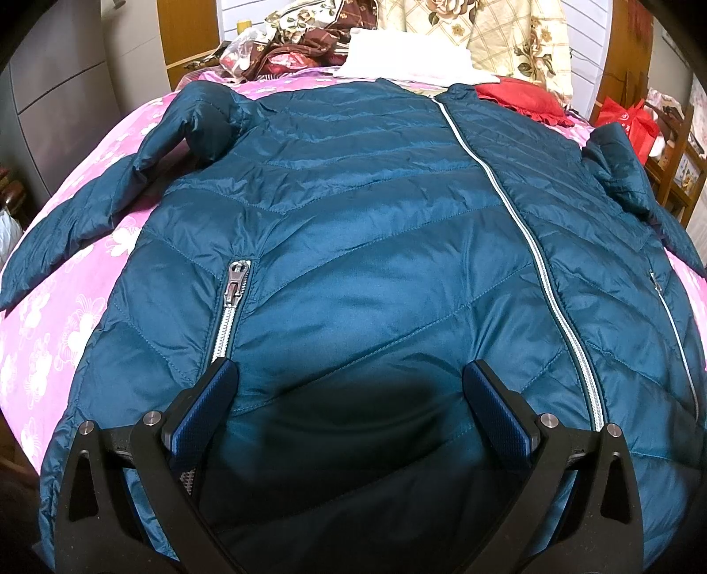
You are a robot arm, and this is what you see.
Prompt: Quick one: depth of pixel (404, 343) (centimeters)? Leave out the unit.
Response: 9.9

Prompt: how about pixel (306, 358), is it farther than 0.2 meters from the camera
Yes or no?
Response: no

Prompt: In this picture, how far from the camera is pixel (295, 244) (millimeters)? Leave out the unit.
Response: 126

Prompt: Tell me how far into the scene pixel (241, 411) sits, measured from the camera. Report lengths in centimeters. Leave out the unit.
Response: 8.8

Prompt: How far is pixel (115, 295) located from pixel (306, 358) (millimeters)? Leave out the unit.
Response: 112

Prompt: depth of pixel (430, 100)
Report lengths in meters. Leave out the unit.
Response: 0.321

